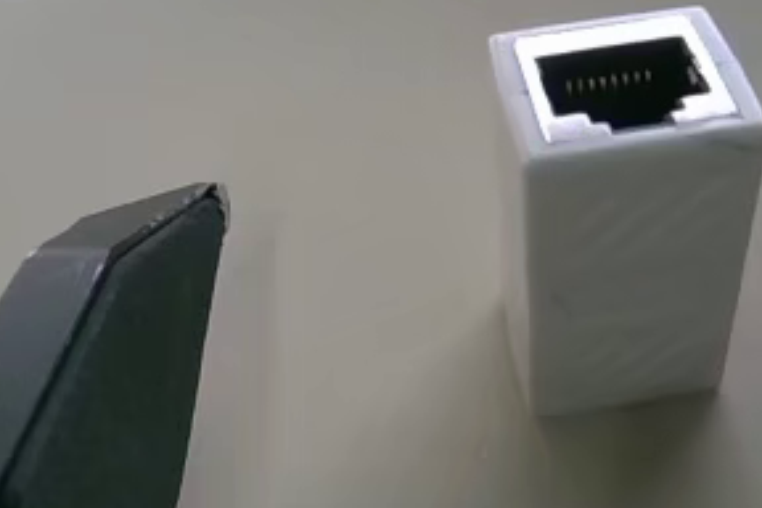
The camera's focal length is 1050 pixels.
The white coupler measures 0.02 meters across.
